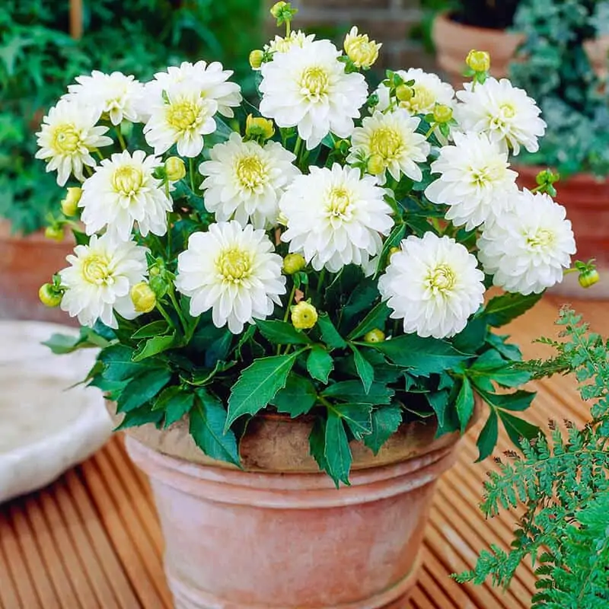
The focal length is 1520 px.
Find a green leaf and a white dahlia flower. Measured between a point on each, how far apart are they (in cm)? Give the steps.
Green leaf: at (420, 353), depth ≈ 122.0 cm
White dahlia flower: at (336, 218), depth ≈ 114.8 cm
Offset in the image plane ≈ 12.6 cm
Depth offset = 122.0 - 114.8 = 7.2 cm
Total distance = sqrt(offset in the image plane^2 + depth offset^2) = sqrt(12.6^2 + 7.2^2) = 14.5 cm
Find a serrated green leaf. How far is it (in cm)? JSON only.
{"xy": [259, 385], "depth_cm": 118.6}
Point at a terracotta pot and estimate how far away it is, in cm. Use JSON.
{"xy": [291, 518], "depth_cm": 128.7}
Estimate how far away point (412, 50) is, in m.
3.06
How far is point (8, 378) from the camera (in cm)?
178.4
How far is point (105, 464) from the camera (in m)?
1.73
